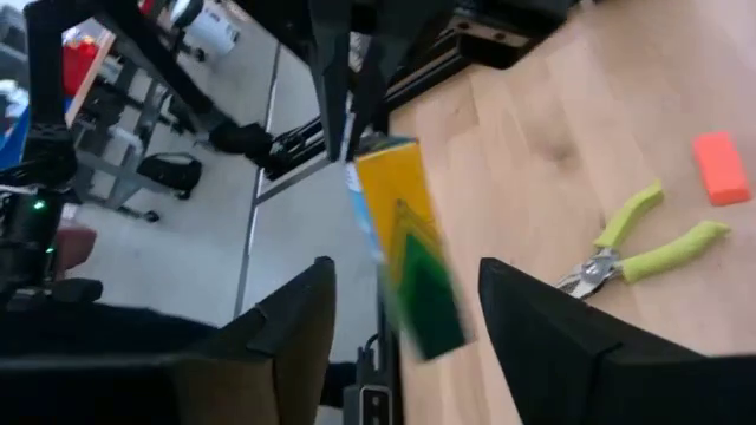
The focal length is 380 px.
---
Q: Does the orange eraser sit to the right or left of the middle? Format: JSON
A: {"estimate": "right"}
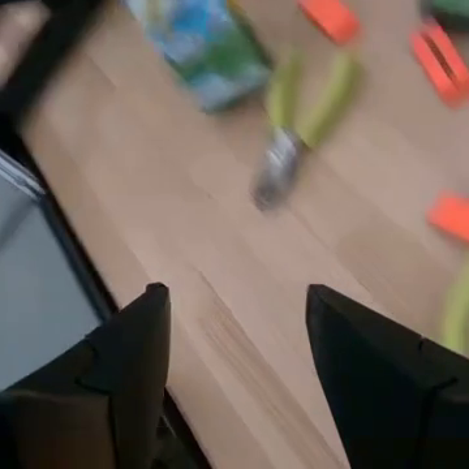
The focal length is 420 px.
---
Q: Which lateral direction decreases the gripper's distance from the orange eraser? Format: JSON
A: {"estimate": "right"}
